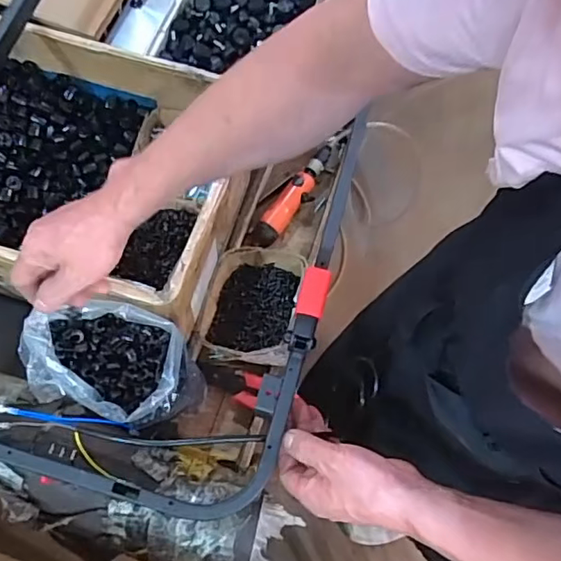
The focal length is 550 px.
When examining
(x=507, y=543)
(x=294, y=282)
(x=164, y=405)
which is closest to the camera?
(x=507, y=543)

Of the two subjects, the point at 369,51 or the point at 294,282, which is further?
the point at 294,282

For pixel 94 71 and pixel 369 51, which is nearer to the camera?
pixel 369 51

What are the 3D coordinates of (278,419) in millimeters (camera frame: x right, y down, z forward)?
(-3, 137, 536)

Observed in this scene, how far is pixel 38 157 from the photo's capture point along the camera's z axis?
0.823 m

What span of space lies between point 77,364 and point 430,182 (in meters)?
1.260

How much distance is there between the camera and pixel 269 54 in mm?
432

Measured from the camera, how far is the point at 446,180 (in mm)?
1626

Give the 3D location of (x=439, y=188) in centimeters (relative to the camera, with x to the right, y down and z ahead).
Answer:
(45.8, -26.3, 163.7)

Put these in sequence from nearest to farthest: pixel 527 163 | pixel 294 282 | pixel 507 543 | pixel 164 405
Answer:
pixel 527 163 < pixel 507 543 < pixel 164 405 < pixel 294 282

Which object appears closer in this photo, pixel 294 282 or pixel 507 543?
pixel 507 543

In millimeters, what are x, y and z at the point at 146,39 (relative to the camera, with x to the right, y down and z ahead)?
(-227, -401, 929)

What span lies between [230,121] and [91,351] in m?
0.326

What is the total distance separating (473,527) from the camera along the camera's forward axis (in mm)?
439

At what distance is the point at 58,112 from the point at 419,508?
29.34 inches

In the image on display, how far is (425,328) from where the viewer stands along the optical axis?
1.704 ft

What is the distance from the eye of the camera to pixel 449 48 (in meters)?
0.357

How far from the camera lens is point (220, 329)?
794 mm

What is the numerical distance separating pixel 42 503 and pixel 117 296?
9.09 inches

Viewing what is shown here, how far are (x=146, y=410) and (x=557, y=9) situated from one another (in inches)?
19.70

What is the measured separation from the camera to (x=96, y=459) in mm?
539

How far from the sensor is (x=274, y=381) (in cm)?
54.8

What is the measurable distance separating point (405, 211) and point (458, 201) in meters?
0.161
